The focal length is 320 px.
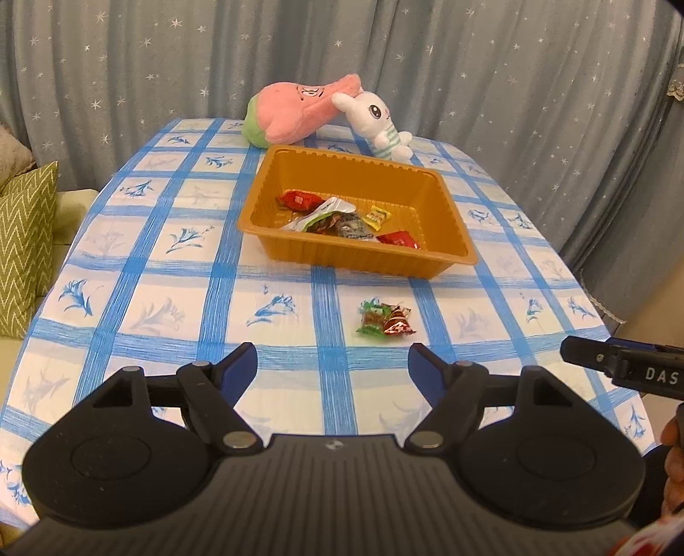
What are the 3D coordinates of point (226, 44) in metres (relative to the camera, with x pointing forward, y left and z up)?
(0.615, 0.267, 0.562)

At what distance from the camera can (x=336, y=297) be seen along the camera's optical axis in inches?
13.82

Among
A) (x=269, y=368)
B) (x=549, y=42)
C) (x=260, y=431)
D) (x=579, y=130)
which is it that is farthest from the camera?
(x=579, y=130)

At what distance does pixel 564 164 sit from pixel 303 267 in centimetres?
114.1

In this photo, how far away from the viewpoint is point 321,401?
26.0 centimetres

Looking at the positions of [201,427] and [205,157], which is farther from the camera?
[205,157]

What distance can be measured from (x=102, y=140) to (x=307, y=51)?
63.9cm

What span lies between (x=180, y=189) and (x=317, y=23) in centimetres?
57.4

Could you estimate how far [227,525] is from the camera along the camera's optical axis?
0.120 ft

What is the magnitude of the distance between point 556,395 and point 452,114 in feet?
3.117

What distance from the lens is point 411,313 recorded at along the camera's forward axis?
35.0 cm

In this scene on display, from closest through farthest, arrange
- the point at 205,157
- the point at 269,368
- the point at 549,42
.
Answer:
the point at 269,368, the point at 205,157, the point at 549,42

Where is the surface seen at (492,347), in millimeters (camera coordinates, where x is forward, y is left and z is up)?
(331, -184, -89)

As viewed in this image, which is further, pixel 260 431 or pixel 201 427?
pixel 260 431

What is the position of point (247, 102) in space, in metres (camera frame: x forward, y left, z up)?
(0.736, 0.227, 0.441)

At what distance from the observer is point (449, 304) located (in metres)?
0.371

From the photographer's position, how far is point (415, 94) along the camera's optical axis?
72.6 centimetres

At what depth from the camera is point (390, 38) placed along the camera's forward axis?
65.0 cm

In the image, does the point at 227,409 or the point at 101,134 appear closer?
the point at 227,409

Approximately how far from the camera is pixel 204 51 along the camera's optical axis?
0.604m

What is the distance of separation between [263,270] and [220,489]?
326mm

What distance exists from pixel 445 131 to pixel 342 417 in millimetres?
883

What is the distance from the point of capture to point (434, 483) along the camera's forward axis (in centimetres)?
4.7
